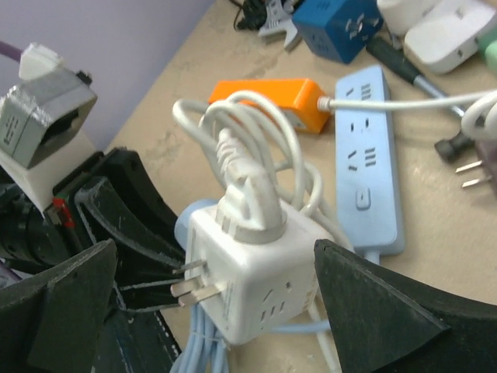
For a viewer looking at a mirror reflection of this photo, which item sits on the left-hand side, the white plug at <251, 281> or the blue plug at <338, 23>?
the blue plug
Would shoving the blue power strip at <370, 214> rightward bring it closer to the middle of the picture?
no
Suppose the blue power strip gets towed away from the white plug at <251, 281>. Which side of the blue power strip is at the back, right or left?
left
If grasping right here misses the blue plug at <338, 23>, was the gripper too far to the right or left in the camera view?
left
Is the claim 'the white plug at <251, 281> is nearer the camera than the blue power strip' false?
no
